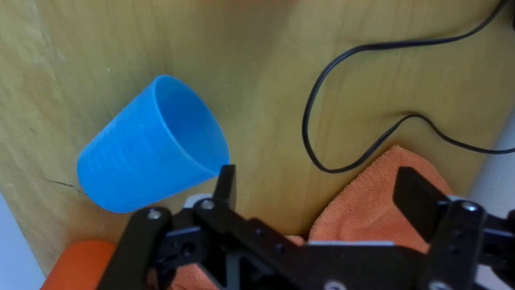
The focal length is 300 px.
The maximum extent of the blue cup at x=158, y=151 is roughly 3.9 inches.
